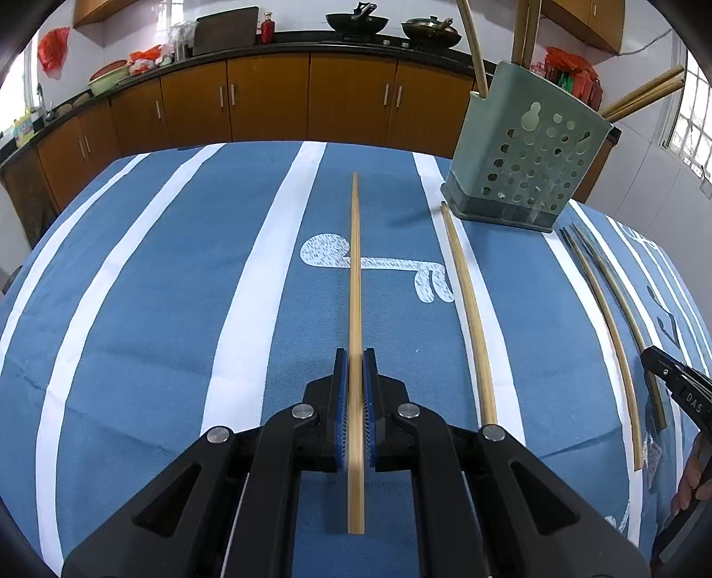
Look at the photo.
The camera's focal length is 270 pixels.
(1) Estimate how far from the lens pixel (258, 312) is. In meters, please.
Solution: 0.145 meters.
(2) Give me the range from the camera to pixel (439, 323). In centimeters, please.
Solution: 15.4 centimeters.
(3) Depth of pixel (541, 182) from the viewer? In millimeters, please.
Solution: 195 millimeters.
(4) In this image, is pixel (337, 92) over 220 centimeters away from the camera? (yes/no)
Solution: No.
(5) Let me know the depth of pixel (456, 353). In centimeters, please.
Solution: 14.1 centimeters.
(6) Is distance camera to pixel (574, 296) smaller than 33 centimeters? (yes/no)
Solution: Yes.
